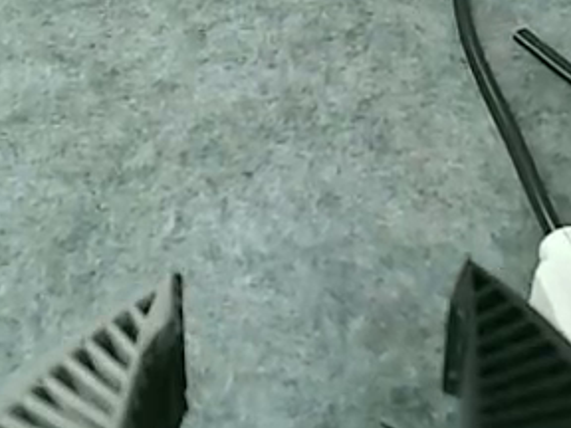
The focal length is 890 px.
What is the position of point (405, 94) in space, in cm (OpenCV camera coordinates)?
(3.0, -3.0, 22.5)

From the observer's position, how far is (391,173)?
0.216m

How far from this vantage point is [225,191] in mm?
220

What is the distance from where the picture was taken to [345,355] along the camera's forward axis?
0.198 meters

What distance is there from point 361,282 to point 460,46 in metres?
0.070

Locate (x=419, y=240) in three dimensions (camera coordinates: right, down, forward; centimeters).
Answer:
(3.1, 0.6, 20.8)

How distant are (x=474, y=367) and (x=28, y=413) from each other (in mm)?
50

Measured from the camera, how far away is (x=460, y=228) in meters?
0.208

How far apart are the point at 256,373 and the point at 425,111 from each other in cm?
7.7

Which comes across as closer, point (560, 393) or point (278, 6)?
point (560, 393)

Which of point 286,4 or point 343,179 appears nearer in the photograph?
point 343,179

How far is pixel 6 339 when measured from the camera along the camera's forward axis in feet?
0.692

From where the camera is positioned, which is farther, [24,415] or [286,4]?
[286,4]

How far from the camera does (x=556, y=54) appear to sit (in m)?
0.222

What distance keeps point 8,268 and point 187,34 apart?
0.256 feet

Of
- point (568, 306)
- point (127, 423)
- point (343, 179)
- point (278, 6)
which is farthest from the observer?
point (278, 6)

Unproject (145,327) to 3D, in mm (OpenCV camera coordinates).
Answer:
(-17, 14, 113)

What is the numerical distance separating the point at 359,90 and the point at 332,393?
0.078 meters

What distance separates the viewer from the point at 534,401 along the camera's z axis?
99mm

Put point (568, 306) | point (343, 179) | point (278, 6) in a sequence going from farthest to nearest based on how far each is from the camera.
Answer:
point (278, 6) > point (343, 179) > point (568, 306)

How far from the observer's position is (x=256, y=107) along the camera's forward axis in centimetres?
23.0

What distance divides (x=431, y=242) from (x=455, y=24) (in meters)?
0.063

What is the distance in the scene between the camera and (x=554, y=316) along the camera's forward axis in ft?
0.563
